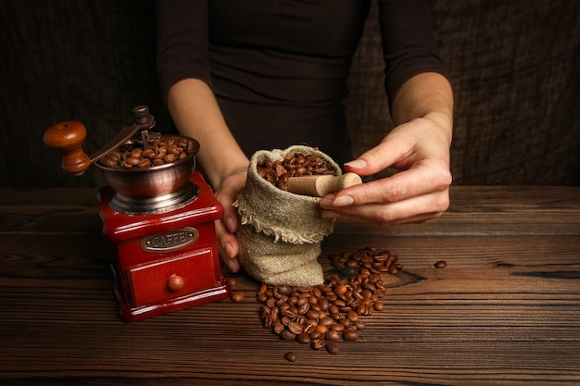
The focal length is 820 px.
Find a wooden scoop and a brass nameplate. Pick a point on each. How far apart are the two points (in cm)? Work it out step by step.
Wooden scoop: at (321, 184), depth: about 72.4 cm
Brass nameplate: at (170, 240), depth: about 73.7 cm
Offset in the image plane: about 14.5 cm
Depth offset = 73.7 - 72.4 = 1.3 cm
Distance = sqrt(offset in the image plane^2 + depth offset^2) = sqrt(14.5^2 + 1.3^2) = 14.6 cm
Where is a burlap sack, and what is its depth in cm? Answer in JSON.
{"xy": [282, 227], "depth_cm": 74.8}
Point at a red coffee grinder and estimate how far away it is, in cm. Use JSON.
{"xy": [152, 220], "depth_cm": 71.3}
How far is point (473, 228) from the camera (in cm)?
89.1
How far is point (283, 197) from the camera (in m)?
0.727
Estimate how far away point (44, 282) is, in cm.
80.0
